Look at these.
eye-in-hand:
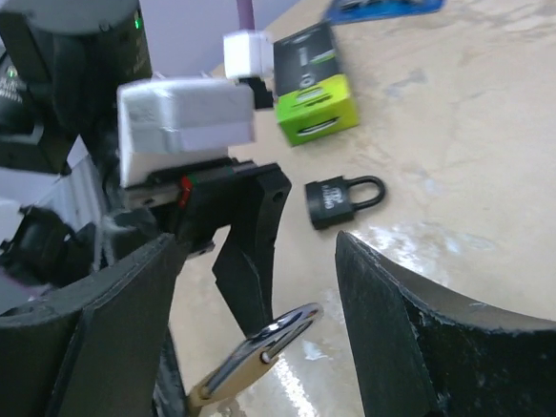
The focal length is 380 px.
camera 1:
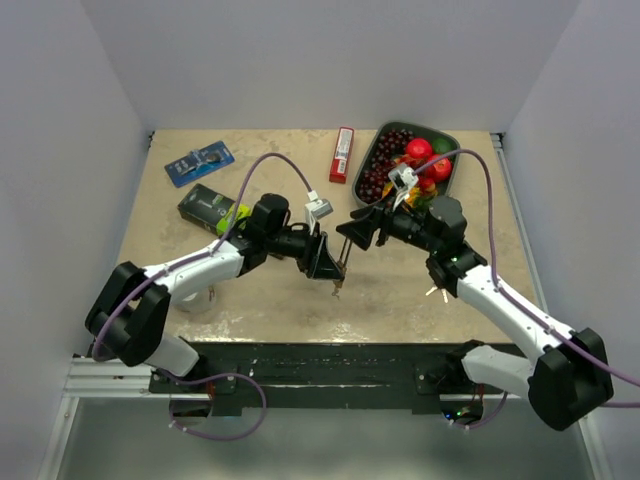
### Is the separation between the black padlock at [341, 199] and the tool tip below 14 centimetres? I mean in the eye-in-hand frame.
nope

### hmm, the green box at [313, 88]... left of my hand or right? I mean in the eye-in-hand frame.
right

